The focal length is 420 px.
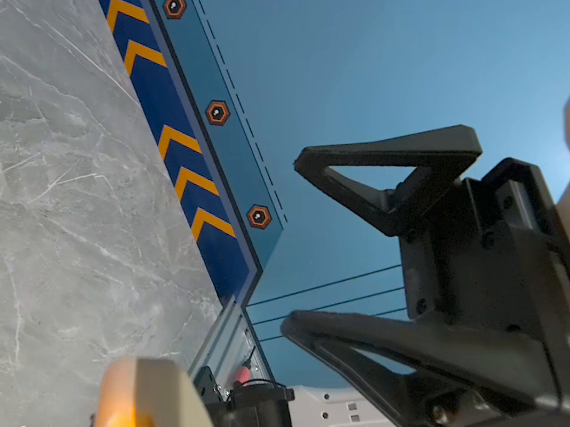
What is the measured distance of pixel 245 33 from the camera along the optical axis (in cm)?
73.2

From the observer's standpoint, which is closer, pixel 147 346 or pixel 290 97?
pixel 147 346

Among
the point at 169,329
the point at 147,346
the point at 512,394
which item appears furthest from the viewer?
the point at 169,329

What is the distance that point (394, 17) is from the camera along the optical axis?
708 millimetres

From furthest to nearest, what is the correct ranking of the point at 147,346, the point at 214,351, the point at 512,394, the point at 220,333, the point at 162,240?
1. the point at 220,333
2. the point at 214,351
3. the point at 162,240
4. the point at 147,346
5. the point at 512,394

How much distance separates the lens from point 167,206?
27.10 inches

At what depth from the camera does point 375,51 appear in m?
0.723

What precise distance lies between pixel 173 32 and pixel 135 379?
0.773 metres

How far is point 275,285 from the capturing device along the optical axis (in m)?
0.841

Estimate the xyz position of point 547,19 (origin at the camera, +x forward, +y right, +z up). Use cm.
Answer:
(69.5, 34.1, 25.1)

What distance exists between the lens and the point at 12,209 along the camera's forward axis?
359mm

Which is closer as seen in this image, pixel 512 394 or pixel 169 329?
pixel 512 394

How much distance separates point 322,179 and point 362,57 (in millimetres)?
543

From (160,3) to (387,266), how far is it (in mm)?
595

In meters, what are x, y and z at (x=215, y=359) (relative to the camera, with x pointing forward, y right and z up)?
(0.688, -0.116, -0.223)

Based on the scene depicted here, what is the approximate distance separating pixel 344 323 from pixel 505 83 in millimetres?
653

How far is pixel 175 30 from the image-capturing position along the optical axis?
2.422 feet

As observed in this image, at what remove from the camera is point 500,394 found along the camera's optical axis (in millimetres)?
174

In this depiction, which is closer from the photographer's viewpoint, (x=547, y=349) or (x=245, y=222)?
(x=547, y=349)

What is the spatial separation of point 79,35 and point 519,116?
658mm

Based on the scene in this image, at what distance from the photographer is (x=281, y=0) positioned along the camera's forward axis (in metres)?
0.714

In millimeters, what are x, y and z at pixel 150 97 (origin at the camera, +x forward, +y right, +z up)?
(770, -259, 211)

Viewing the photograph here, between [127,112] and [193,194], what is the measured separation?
8.48 inches
